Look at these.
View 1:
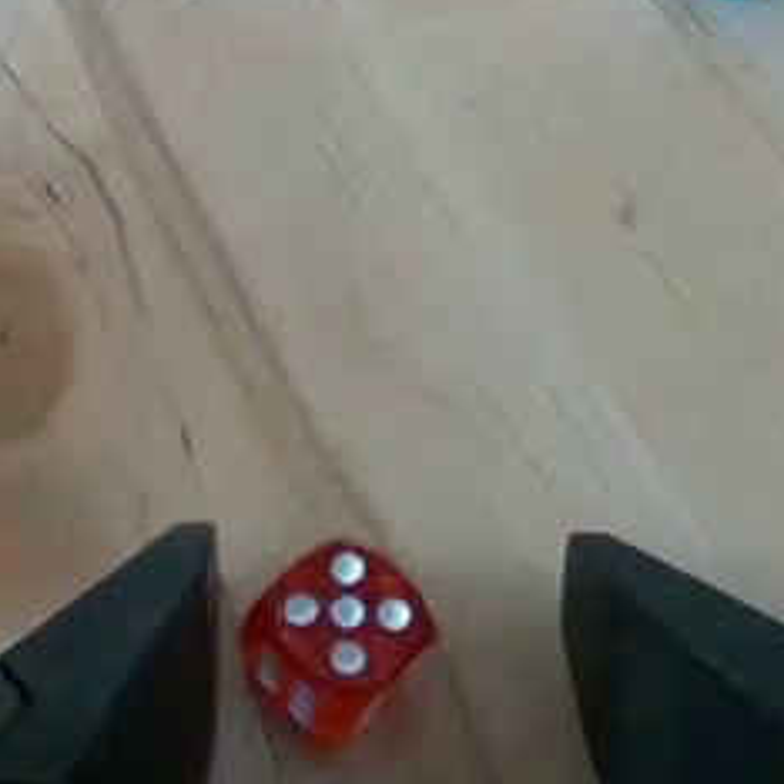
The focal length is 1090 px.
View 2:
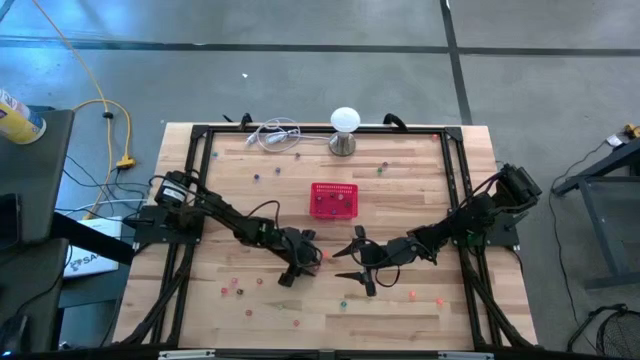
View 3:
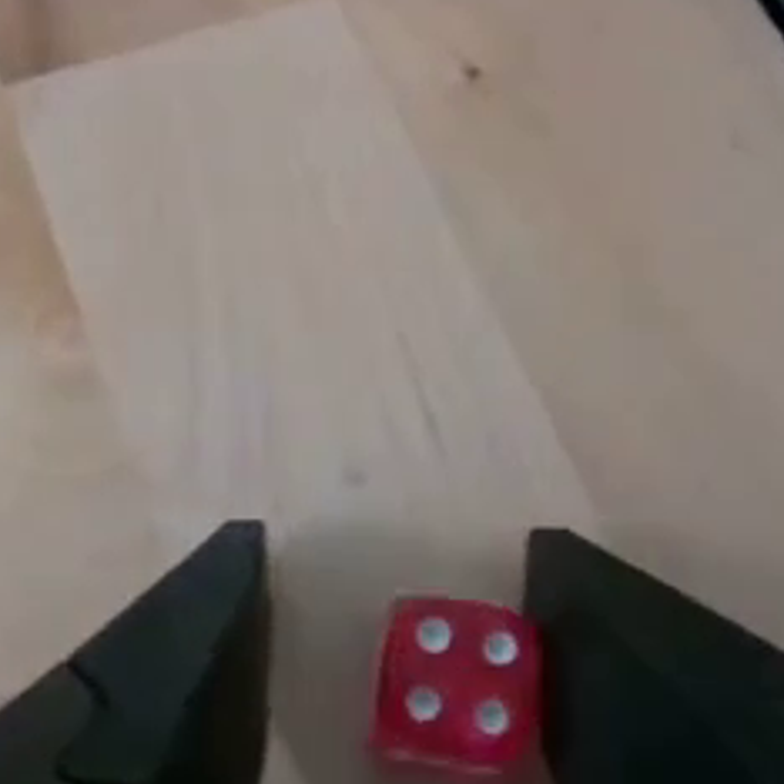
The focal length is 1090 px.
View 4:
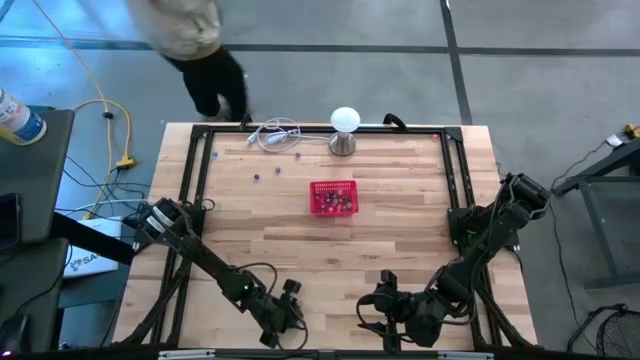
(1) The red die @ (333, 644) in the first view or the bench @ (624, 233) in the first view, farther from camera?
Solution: That's the bench.
